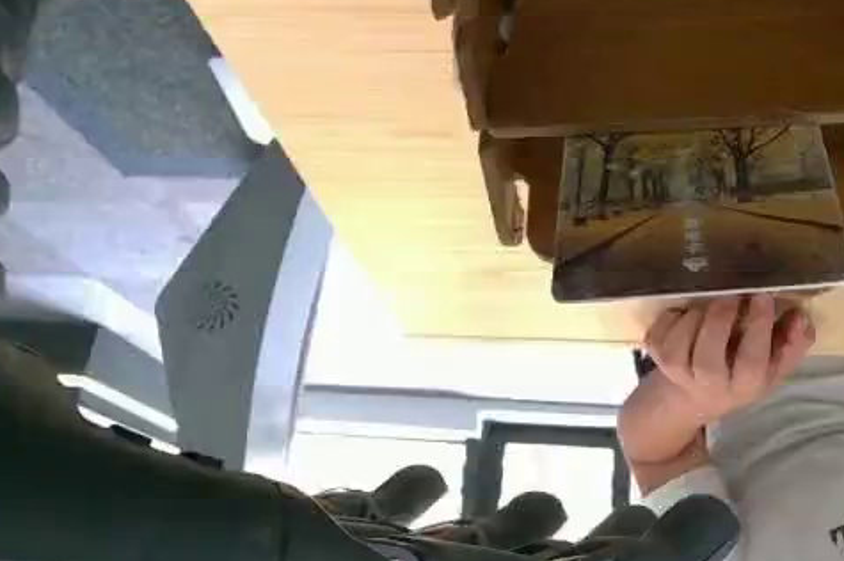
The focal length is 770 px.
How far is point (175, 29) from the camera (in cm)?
141.5
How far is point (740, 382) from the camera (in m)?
0.549
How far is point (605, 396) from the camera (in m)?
3.539
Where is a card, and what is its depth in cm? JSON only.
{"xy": [699, 212], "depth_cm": 15.1}
